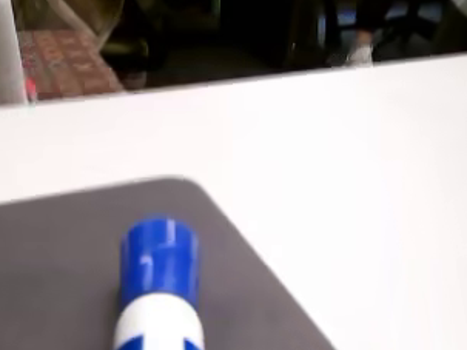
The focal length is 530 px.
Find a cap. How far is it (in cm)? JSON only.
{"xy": [161, 259], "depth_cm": 11.0}
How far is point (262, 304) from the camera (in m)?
0.12
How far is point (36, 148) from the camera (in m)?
0.18
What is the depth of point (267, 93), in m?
0.23
